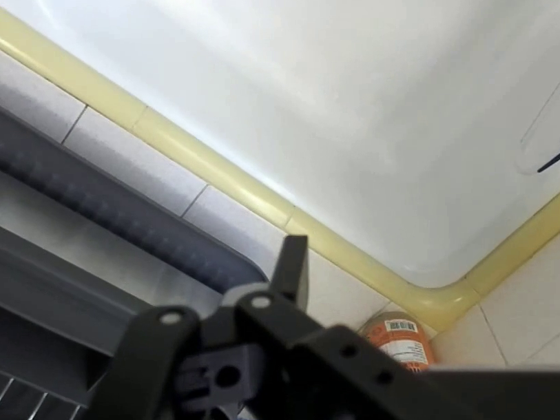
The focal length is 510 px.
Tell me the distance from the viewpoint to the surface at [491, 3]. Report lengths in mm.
~503 millimetres
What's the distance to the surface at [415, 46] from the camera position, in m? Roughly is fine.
~0.53 metres
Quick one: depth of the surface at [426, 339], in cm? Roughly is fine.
~49 centimetres
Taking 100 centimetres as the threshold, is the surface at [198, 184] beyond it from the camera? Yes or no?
No
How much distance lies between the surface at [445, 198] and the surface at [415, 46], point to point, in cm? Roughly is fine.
~17 centimetres
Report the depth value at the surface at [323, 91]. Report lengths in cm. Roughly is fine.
~56 centimetres
